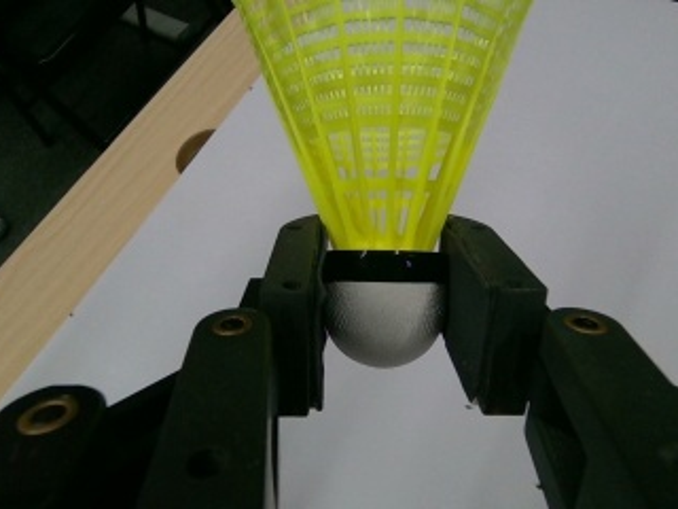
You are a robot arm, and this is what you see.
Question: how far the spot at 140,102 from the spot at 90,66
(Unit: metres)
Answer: 0.262 metres

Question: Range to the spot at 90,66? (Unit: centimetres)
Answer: 138.9 centimetres

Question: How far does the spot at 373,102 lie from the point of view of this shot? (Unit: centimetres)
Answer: 7.2 centimetres

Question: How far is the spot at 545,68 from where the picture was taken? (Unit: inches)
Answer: 12.4 inches

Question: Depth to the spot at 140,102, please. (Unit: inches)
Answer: 50.7 inches

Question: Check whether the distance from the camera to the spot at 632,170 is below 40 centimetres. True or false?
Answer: true

